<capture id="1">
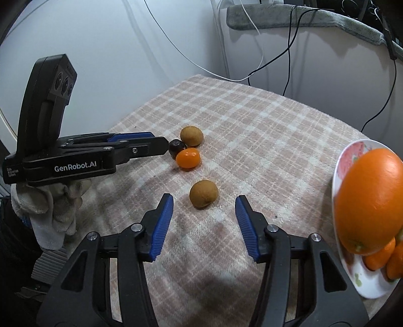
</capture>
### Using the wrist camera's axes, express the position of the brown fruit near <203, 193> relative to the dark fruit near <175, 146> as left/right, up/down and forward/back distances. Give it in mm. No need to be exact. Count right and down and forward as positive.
[34, 47, -50]

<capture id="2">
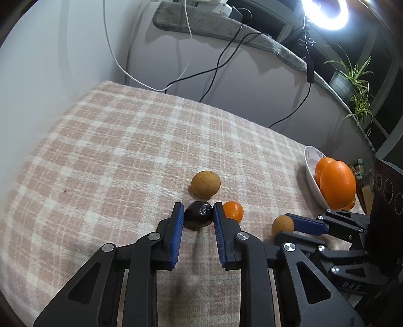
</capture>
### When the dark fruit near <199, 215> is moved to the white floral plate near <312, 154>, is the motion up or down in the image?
up

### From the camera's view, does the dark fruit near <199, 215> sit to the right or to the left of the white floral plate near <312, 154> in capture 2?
left

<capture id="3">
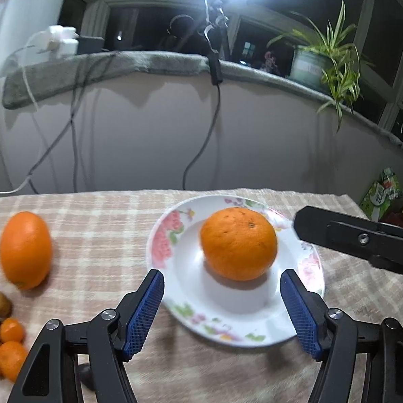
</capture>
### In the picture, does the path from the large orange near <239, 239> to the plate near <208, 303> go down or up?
down

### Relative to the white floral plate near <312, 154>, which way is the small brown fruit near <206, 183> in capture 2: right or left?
left

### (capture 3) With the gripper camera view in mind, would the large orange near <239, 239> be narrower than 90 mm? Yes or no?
Yes

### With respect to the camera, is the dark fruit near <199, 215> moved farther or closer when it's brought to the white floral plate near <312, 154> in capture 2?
farther

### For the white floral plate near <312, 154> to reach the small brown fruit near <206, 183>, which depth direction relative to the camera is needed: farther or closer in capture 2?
closer

